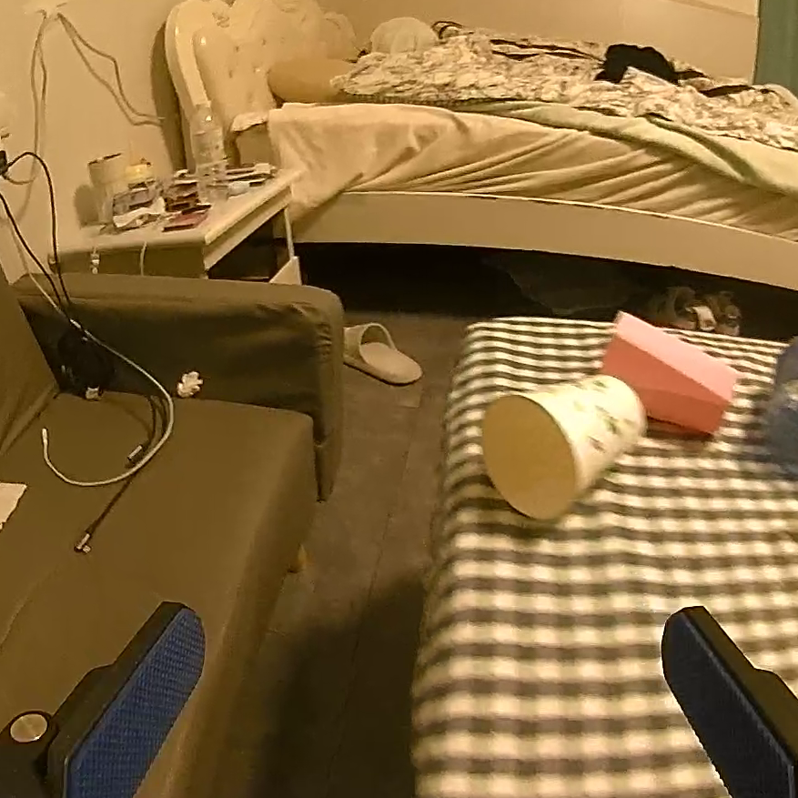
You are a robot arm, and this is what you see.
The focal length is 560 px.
Q: How wide is the white cup seen at column 550, row 440 where the fingers would close on it? (in centimeters)
A: about 6.0 cm
Q: What's your best estimate of how long the white cup seen at column 550, row 440 is? (in centimeters)
A: about 9.5 cm
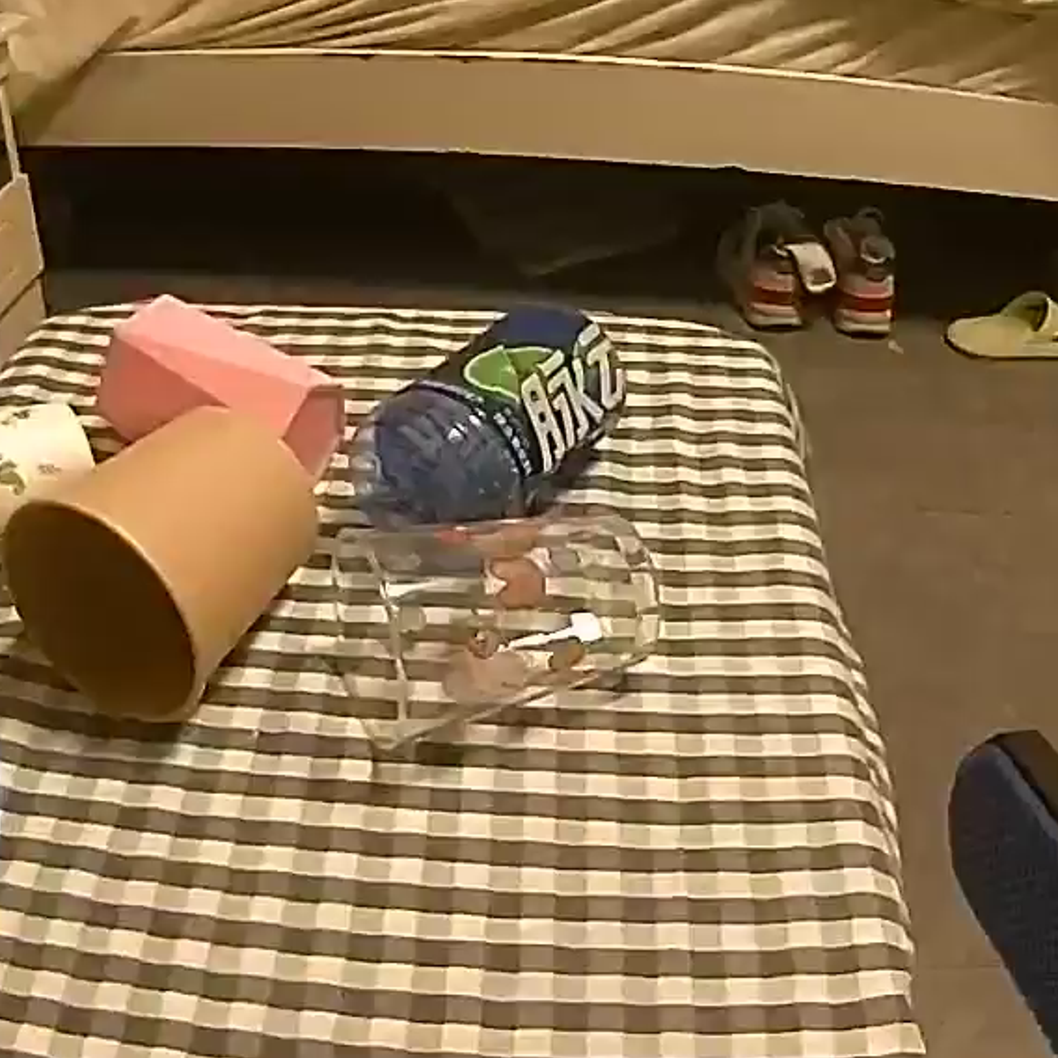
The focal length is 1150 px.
Q: How wide is the brown paper cup seen at column 101, row 596 where the fingers would close on it? (in centimeters)
A: about 7.5 cm
